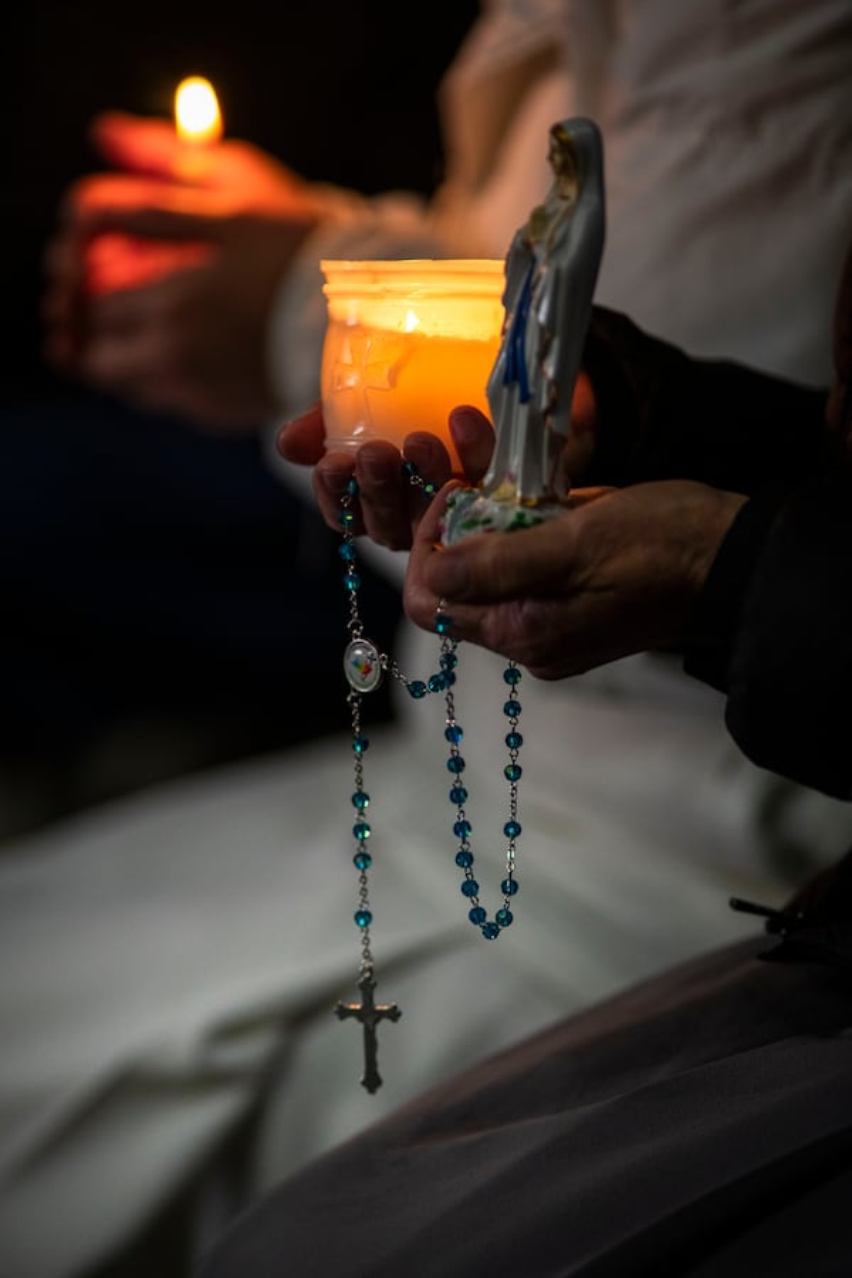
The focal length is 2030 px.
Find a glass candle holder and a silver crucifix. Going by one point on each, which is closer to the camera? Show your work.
Glass candle holder: at (406, 345), depth ≈ 70.5 cm
Silver crucifix: at (369, 1027), depth ≈ 80.6 cm
Compare the depths: 70.5 < 80.6
Closer to the camera: glass candle holder
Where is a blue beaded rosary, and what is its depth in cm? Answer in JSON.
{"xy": [369, 679], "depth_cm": 71.3}
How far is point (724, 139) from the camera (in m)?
1.00
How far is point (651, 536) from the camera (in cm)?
65.4
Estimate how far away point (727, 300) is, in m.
1.00
